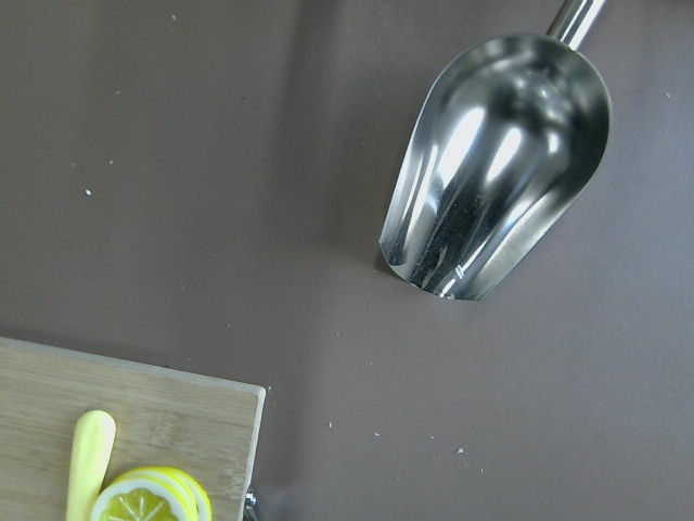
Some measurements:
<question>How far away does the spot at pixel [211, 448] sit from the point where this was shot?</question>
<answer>11.6 inches.</answer>
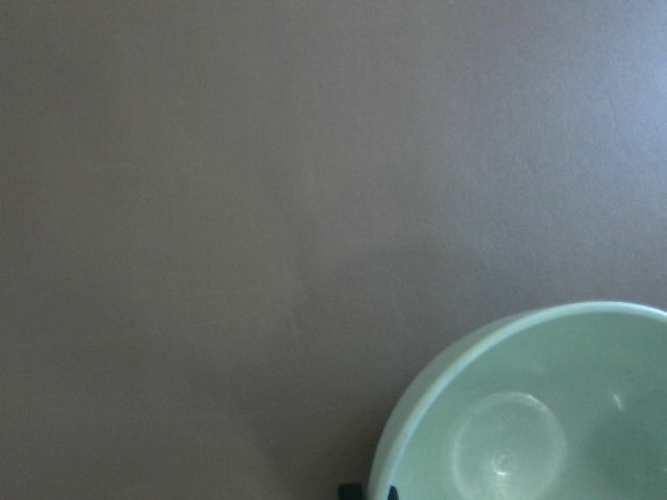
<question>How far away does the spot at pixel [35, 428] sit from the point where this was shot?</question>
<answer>6.6 inches.</answer>
